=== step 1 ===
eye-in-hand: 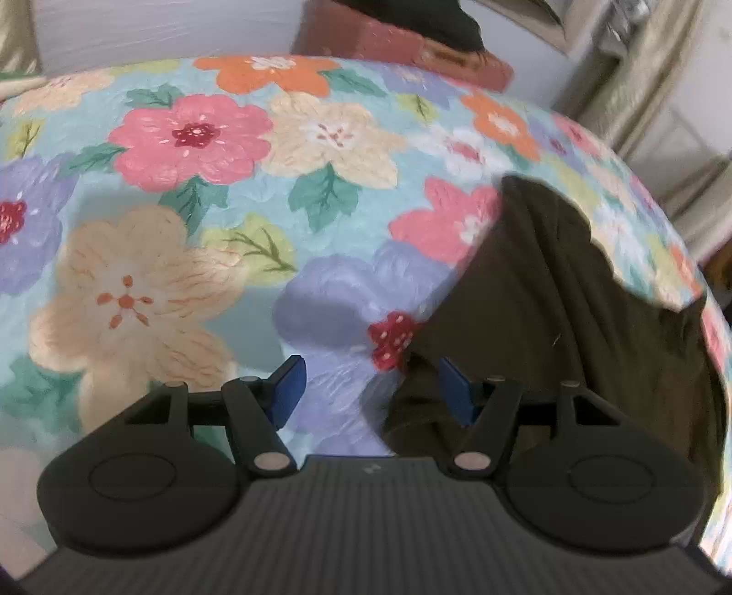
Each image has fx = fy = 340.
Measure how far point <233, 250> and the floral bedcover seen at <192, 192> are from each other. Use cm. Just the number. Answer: 6.5
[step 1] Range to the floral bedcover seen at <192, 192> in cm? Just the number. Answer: 22.6
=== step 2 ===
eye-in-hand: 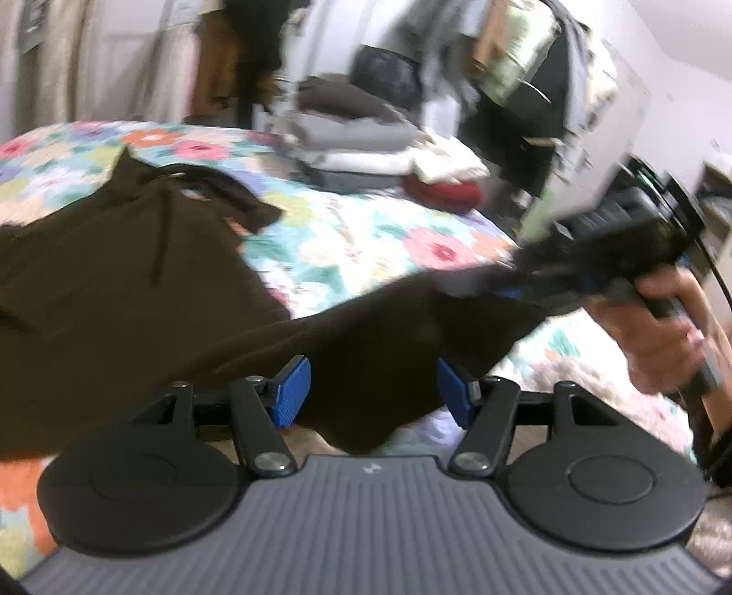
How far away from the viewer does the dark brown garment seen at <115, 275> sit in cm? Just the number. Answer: 28.7
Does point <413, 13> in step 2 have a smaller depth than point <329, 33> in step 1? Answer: no
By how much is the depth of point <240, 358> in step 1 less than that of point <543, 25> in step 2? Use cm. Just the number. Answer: 88.7
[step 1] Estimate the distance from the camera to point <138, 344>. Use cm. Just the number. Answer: 15.2
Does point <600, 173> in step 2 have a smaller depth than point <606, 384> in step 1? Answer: no
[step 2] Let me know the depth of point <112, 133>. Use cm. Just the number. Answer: 64.9
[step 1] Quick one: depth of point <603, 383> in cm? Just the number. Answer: 22.5
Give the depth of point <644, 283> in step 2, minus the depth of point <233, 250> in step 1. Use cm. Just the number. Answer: -5.5
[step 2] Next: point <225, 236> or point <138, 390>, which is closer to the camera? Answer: point <138, 390>
